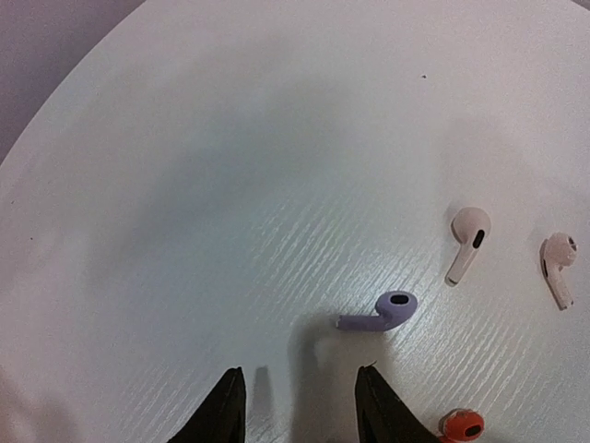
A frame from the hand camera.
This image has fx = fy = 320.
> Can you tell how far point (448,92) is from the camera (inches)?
Depth: 5.9 in.
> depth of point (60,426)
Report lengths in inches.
5.1 in from the camera.
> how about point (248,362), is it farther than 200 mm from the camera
no
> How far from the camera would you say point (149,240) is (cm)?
Close to 15.9 cm.
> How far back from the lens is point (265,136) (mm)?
Estimated at 165 mm.
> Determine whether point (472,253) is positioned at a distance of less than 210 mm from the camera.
yes
